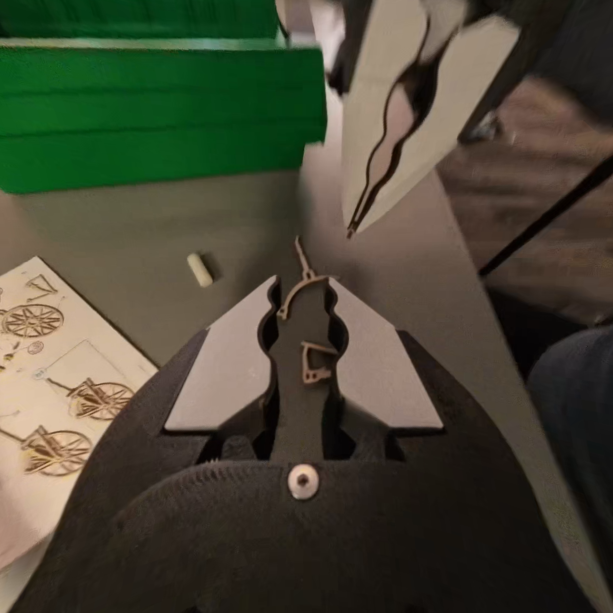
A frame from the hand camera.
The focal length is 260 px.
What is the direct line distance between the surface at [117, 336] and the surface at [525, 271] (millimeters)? 1461 mm
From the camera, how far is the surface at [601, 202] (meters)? 1.403 m
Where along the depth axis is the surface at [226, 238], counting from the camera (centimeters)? 22.2 cm
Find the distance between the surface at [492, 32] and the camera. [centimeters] 10.8 cm
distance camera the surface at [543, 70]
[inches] 7.5 in
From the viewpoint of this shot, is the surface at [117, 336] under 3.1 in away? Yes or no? No
